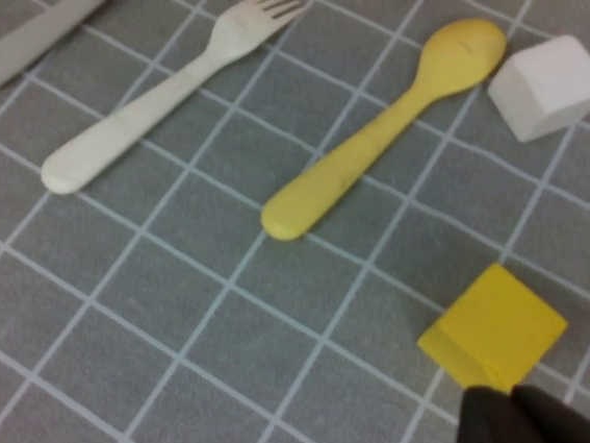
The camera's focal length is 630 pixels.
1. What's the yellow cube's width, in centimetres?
4.7 centimeters
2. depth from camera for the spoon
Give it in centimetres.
29.7 centimeters
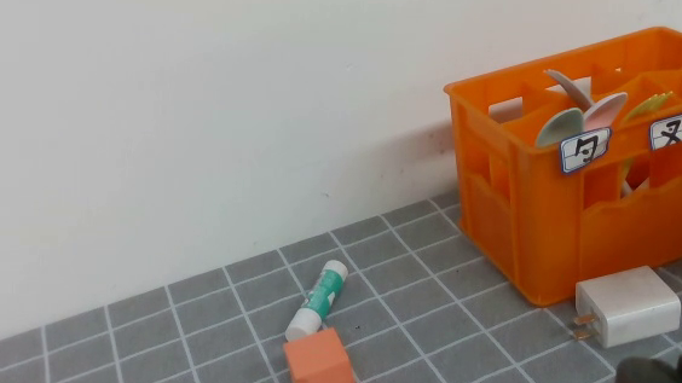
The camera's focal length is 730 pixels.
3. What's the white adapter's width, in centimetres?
6.6 centimeters
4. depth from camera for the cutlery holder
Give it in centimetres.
51.0 centimeters
